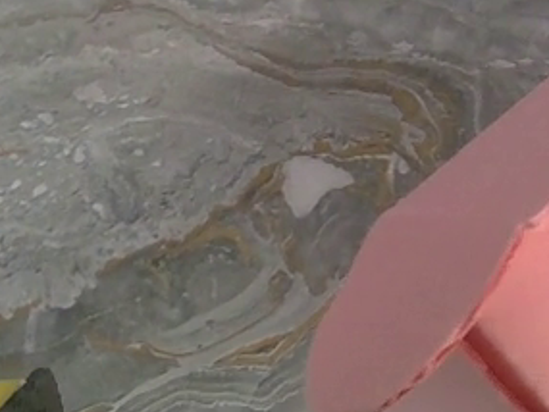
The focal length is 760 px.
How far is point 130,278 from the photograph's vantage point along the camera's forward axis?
0.736 ft

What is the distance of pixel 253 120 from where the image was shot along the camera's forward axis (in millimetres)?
240

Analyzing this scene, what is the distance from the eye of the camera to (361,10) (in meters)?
0.25

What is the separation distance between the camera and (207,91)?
243mm

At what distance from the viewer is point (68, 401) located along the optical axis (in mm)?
214

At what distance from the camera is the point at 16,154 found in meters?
0.24

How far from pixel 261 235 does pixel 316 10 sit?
3.19 inches

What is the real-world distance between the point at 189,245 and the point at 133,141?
38 millimetres

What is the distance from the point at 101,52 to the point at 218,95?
4.2 cm

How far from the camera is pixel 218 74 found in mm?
245

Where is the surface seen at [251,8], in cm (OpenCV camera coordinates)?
(-0.8, -6.7, 25.3)

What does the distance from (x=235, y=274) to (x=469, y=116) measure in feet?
0.29

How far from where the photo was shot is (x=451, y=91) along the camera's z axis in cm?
24.4

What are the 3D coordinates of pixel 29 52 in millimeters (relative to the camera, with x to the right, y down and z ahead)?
(-80, -50, 246)

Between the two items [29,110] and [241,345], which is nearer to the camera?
[241,345]

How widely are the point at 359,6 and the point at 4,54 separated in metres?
0.12

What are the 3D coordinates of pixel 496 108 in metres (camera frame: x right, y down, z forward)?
(0.072, -0.032, 0.242)

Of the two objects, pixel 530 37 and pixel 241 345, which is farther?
pixel 530 37

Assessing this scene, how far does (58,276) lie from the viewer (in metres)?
0.22

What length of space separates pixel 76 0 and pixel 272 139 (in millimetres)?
83
